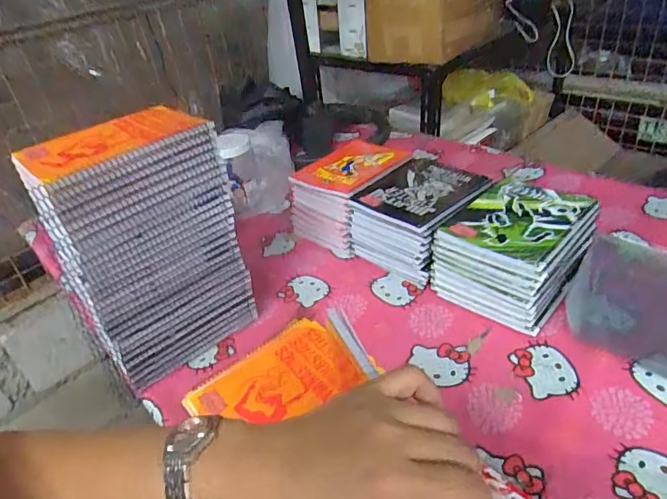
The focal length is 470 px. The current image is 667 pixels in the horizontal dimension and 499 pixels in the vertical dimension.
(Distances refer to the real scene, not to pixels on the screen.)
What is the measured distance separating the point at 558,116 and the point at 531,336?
1.387 meters

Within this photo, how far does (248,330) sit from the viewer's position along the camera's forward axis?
0.704m

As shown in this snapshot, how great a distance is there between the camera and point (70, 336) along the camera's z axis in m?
1.155

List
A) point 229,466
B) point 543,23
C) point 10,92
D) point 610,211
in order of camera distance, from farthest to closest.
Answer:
point 543,23, point 10,92, point 610,211, point 229,466

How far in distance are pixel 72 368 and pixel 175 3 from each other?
0.931 meters

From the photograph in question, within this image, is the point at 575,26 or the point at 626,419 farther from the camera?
the point at 575,26

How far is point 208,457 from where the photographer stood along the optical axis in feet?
0.822

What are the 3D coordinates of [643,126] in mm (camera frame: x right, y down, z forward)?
(1097, -435, 1660)

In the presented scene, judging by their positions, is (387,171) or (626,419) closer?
(626,419)

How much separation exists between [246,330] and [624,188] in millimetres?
730

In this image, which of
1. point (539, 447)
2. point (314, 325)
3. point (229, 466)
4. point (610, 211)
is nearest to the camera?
point (229, 466)

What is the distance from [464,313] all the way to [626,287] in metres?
0.248

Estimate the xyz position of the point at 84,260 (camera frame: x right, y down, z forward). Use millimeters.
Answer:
(-274, 12, 516)

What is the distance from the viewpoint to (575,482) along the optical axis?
473 mm

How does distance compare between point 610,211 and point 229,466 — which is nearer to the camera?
point 229,466

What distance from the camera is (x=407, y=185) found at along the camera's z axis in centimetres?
78.0

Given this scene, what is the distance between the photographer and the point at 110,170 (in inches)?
19.76

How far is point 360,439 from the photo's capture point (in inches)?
8.88

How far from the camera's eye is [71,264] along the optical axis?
50.8 cm

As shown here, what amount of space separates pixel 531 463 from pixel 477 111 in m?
1.126

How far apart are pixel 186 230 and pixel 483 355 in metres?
0.419

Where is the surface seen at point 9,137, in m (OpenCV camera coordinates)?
(-0.731, -0.253, 1.059)

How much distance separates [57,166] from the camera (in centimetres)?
53.0
